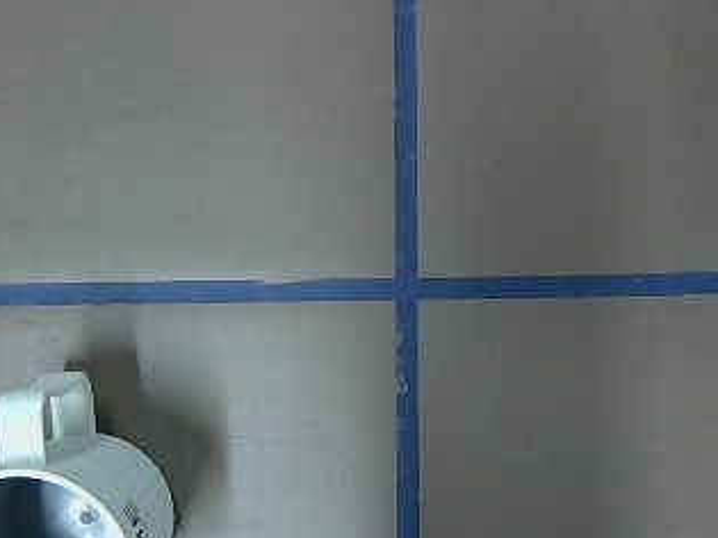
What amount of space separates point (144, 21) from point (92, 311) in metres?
0.129

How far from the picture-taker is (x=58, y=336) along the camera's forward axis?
0.469 meters

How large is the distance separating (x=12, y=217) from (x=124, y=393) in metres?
0.091

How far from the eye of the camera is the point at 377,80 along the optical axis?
465 millimetres

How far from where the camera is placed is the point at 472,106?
1.528ft

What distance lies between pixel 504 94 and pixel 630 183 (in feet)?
0.222

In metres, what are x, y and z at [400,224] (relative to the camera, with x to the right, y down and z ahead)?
(0.018, -0.020, 0.467)

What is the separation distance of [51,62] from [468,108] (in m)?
0.183

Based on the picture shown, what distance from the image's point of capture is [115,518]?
0.380 metres

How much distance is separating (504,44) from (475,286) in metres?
0.106

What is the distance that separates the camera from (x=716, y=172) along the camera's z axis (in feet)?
1.531

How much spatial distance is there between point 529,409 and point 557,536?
0.059 m

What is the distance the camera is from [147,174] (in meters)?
0.466

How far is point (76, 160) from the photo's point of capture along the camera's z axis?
0.466 m

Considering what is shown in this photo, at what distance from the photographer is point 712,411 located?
47.0 cm

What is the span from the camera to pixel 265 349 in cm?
46.9

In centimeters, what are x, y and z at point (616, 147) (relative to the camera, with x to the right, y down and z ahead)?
(11.3, -5.3, 46.6)

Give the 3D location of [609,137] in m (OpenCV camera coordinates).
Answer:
(0.110, -0.057, 0.466)
